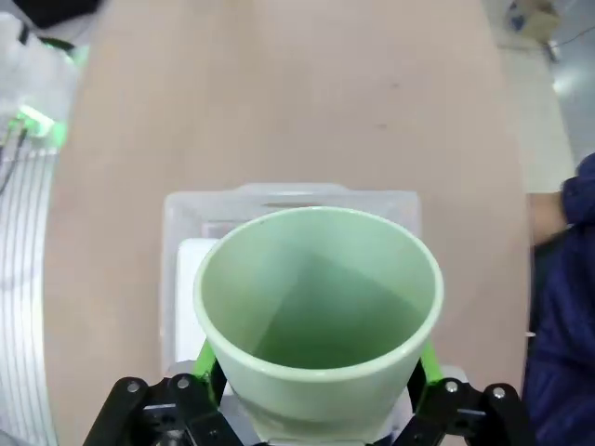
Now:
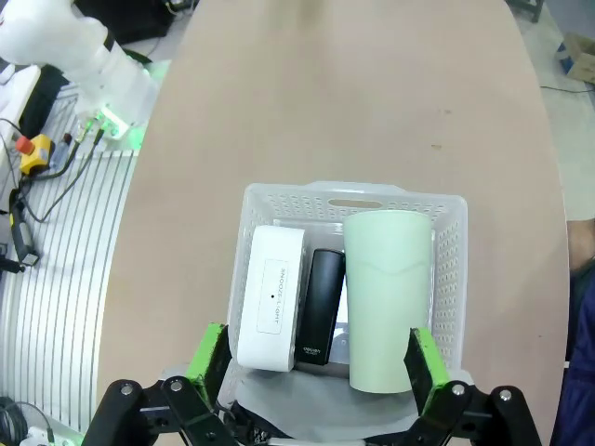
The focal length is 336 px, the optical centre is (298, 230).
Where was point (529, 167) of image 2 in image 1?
[484, 147]
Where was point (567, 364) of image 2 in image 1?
[531, 347]
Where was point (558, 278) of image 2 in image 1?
[518, 262]
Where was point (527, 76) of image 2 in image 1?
[481, 50]
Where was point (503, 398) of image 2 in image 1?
on the gripper
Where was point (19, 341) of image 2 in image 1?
out of view
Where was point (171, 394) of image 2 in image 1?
on the gripper
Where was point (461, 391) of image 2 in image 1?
on the gripper
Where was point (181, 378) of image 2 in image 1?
on the gripper
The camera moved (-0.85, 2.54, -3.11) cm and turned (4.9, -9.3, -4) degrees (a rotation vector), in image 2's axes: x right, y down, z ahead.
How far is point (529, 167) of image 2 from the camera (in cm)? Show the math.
Match in image 1: (484, 147)
Lens distortion: too large to triangulate
Estimated depth ≈ 33.9 cm
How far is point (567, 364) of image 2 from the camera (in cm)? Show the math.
Match in image 1: (531, 347)
Lens distortion: too large to triangulate
Estimated depth ≈ 29.1 cm
